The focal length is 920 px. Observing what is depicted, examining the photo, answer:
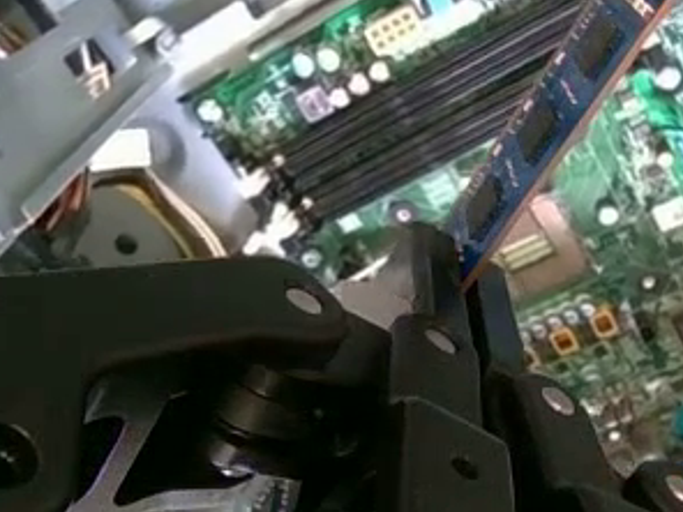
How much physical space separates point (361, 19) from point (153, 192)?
109 mm

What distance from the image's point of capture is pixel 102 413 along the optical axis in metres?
0.09

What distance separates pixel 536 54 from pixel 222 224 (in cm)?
14.7

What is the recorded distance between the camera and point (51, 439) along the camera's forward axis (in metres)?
0.07

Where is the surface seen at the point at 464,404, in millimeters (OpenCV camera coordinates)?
(15, 18, 107)

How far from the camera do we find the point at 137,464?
104 mm

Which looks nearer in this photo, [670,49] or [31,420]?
[31,420]

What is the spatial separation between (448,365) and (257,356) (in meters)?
0.03

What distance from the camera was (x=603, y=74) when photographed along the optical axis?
0.455ft

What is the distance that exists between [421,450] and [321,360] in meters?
0.02

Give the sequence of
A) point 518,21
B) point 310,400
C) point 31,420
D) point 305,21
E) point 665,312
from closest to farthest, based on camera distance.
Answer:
1. point 31,420
2. point 310,400
3. point 518,21
4. point 305,21
5. point 665,312

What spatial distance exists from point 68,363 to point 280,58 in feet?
0.90

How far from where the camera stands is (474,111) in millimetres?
339

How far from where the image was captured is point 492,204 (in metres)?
0.16

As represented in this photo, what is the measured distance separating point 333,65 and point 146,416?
0.834ft

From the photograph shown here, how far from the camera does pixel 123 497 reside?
100mm

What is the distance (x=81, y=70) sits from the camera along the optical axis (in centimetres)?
30.6

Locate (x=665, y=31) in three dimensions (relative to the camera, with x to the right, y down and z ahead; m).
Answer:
(0.117, -0.081, 0.325)

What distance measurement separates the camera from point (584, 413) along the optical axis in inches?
4.78

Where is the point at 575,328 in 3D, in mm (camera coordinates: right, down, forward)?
(100, 31, 383)

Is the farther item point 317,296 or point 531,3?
point 531,3

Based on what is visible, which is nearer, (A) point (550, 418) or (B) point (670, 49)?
(A) point (550, 418)

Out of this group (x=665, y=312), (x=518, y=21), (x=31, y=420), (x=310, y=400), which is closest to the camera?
(x=31, y=420)
